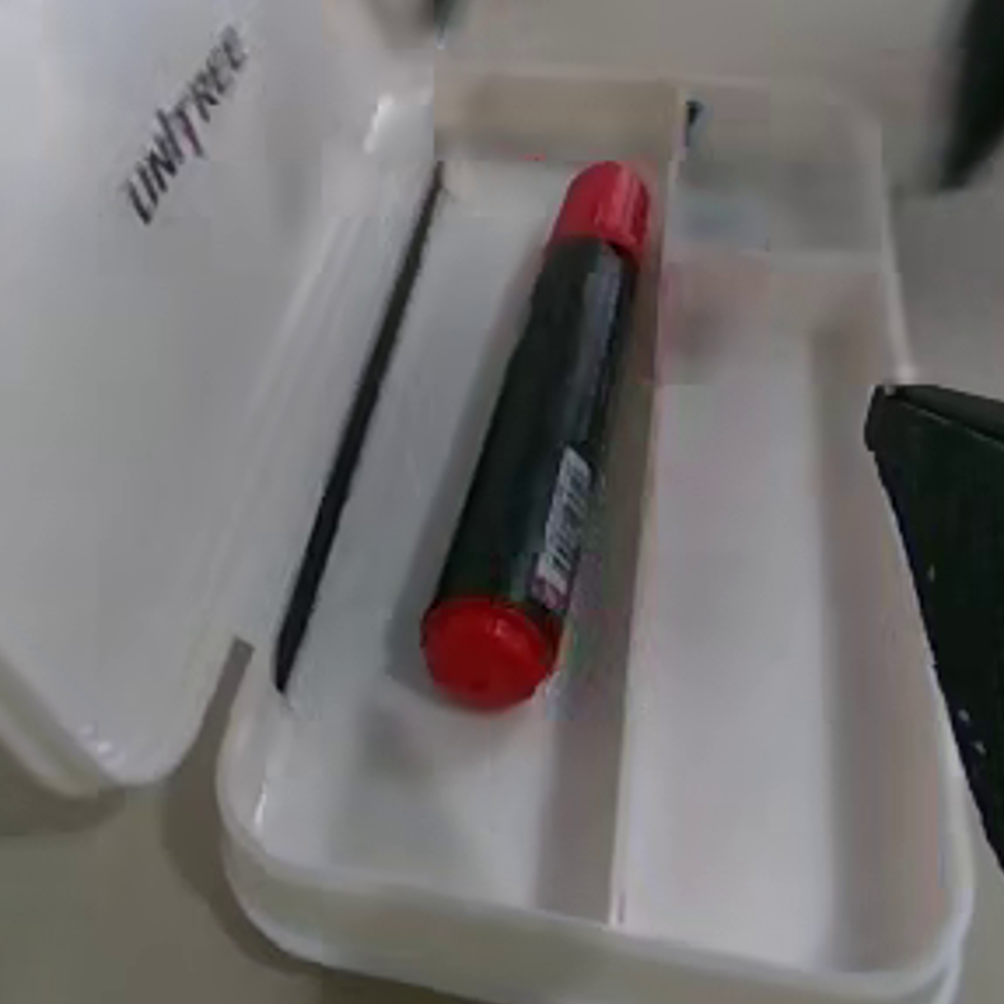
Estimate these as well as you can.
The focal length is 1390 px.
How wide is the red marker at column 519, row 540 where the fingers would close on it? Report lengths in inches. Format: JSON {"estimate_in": 0.6}
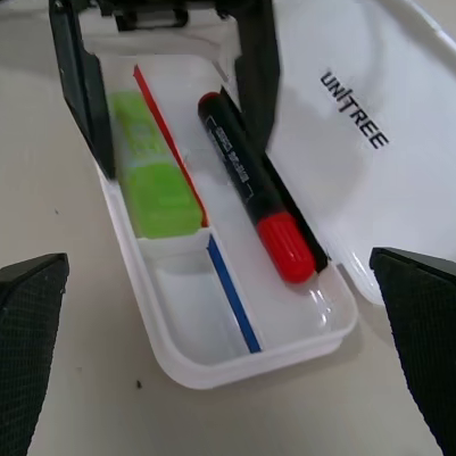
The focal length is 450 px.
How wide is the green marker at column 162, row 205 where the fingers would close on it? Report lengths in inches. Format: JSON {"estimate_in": 1.1}
